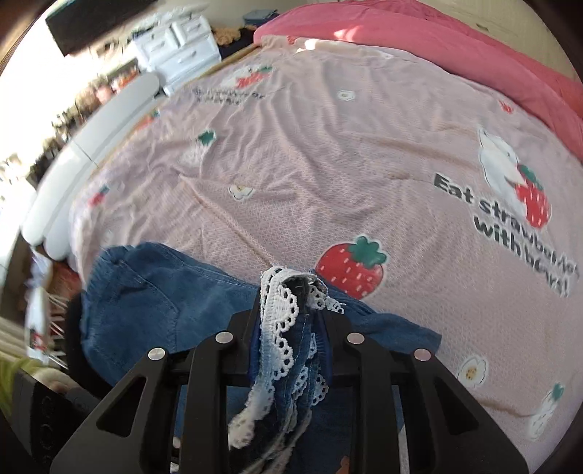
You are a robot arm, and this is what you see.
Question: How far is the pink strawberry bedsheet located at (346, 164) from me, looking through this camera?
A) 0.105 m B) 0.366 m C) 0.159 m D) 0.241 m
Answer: D

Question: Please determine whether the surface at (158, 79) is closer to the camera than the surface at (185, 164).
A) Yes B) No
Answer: B

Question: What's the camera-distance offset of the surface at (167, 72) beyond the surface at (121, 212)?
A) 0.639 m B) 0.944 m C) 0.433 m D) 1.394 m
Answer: A

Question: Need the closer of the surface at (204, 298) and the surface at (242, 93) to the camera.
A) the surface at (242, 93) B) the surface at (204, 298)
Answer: B

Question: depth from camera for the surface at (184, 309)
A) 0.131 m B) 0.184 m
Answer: B

